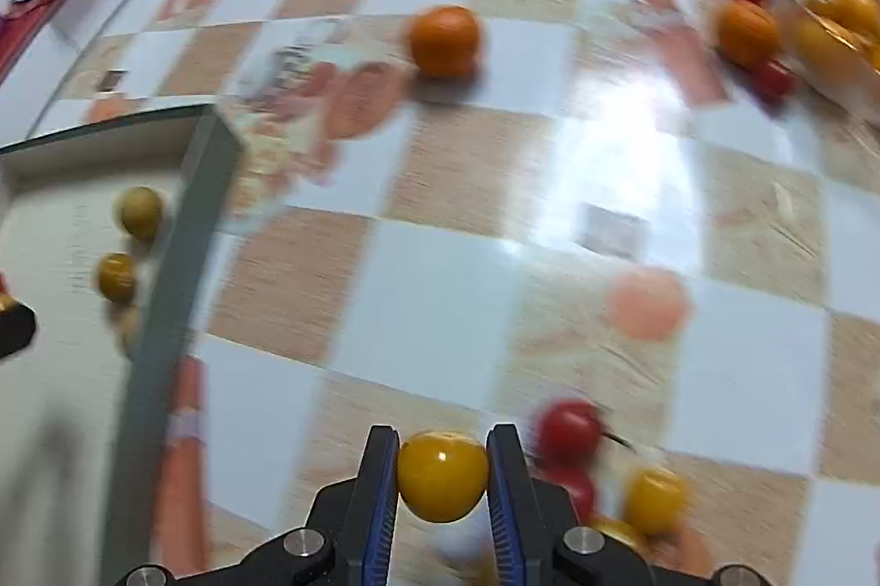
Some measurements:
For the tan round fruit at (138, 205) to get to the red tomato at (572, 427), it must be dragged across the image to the right.
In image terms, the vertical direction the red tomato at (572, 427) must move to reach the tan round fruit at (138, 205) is up.
